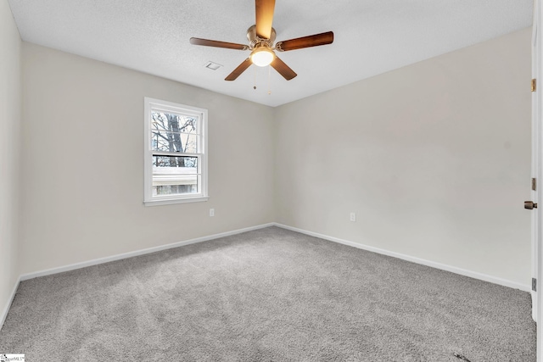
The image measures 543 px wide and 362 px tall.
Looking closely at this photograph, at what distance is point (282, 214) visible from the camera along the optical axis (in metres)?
4.64

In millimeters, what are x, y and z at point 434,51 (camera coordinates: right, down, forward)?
(1785, -1419, 2541)

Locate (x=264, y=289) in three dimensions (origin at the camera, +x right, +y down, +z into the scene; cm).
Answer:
(-7, 103, 220)

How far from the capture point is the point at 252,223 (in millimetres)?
4441

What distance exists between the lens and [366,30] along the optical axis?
86.4 inches

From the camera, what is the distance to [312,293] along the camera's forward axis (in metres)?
2.13

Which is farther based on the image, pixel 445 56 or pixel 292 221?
pixel 292 221

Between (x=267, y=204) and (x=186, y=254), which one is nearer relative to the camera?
(x=186, y=254)

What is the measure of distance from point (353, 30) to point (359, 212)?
2.30 meters

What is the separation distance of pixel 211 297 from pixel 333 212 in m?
2.32

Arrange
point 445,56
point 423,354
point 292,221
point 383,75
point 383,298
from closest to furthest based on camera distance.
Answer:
point 423,354
point 383,298
point 445,56
point 383,75
point 292,221

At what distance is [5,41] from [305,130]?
3548 millimetres

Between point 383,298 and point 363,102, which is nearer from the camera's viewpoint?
point 383,298

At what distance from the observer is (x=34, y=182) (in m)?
2.41

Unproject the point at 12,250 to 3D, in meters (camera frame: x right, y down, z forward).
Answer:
(-2.30, 0.62, 2.06)

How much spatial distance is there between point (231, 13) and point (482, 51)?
2.51 meters

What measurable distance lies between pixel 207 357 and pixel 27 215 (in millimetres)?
2439

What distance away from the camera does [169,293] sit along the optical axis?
212 cm

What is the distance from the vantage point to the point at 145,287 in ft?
7.29

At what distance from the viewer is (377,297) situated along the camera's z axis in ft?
6.72

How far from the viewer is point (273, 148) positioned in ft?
15.7

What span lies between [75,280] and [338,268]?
2.81 metres

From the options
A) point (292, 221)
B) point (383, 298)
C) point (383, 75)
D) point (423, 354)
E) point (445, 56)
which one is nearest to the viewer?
point (423, 354)
